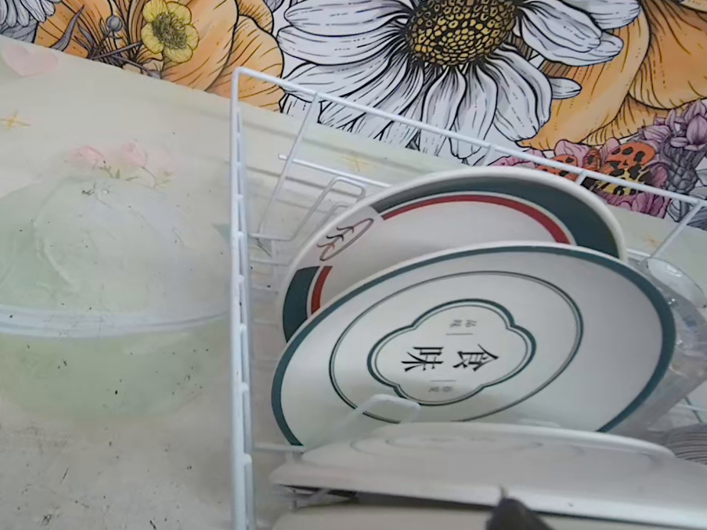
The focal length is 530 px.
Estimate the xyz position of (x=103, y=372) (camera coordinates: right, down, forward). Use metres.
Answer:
(-0.145, 0.058, 0.285)

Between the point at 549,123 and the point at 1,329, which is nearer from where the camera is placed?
the point at 1,329

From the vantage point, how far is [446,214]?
0.887 feet

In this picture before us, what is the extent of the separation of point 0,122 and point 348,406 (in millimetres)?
336

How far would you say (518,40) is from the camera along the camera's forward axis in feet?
1.892

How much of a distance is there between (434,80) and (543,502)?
0.494 meters

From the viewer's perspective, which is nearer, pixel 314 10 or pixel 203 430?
pixel 203 430

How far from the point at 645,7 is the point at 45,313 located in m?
0.604

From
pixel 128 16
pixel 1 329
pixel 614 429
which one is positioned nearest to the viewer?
pixel 1 329

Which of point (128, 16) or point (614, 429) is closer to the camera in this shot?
point (614, 429)

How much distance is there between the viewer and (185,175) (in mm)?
426

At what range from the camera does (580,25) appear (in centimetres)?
57.8

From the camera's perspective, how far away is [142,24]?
0.481 m

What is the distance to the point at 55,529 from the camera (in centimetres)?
22.7

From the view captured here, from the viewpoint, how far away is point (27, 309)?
0.933 feet

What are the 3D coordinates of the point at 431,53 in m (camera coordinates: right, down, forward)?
(0.073, -0.205, 0.566)

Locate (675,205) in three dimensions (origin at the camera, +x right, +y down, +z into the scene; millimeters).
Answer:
(395, -75, 787)

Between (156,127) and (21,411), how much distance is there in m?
0.278

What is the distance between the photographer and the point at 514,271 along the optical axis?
0.801 ft

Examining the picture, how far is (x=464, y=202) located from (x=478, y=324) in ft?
0.177

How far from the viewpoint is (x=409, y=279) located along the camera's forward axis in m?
0.235

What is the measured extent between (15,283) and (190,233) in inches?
5.18

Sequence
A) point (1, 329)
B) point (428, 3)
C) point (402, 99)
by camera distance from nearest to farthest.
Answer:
1. point (1, 329)
2. point (428, 3)
3. point (402, 99)
